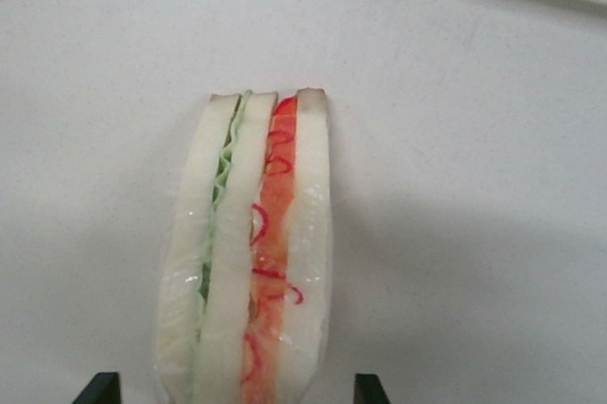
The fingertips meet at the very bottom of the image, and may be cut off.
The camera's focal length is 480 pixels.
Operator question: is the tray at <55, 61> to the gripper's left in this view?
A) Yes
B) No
A

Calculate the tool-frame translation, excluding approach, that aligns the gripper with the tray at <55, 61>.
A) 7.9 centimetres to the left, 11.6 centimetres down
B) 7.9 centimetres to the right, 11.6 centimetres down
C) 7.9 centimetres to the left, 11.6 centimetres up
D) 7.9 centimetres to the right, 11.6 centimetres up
C

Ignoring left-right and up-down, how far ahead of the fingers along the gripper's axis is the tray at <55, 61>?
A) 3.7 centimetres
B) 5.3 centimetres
B

